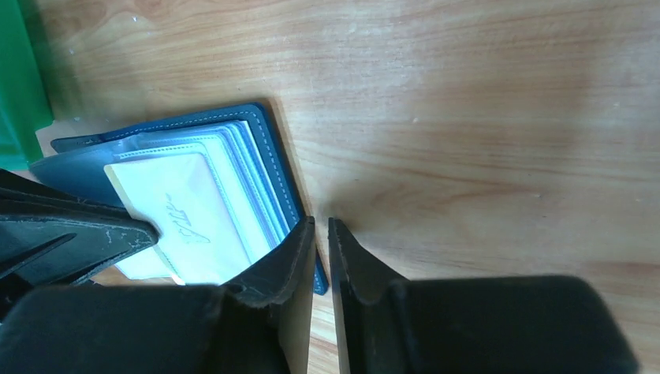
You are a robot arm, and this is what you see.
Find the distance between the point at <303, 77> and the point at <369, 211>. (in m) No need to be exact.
0.06 meters
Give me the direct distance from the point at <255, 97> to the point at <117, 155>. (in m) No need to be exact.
0.08 meters
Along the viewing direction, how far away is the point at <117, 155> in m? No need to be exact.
0.16 meters
